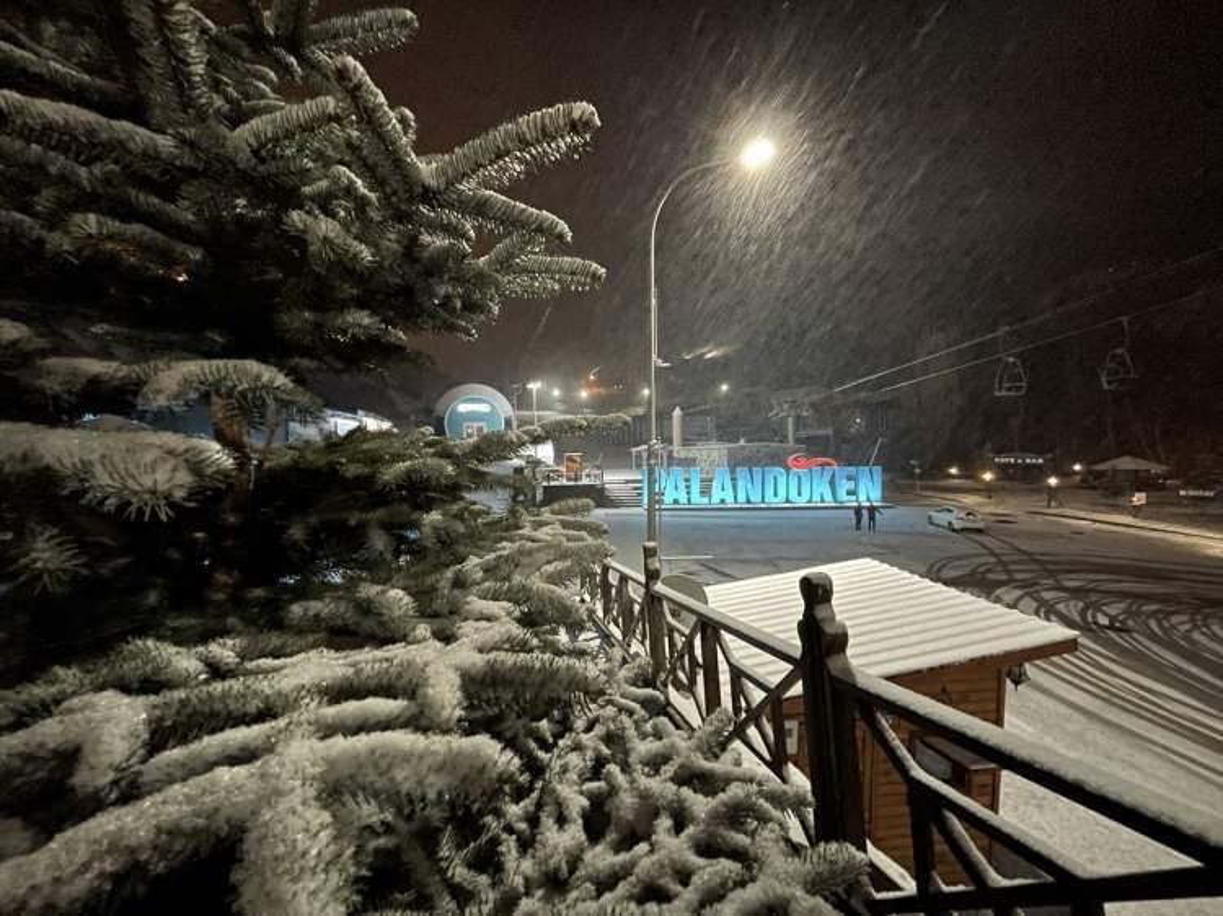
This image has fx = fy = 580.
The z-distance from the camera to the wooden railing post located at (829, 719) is 2.29 m.
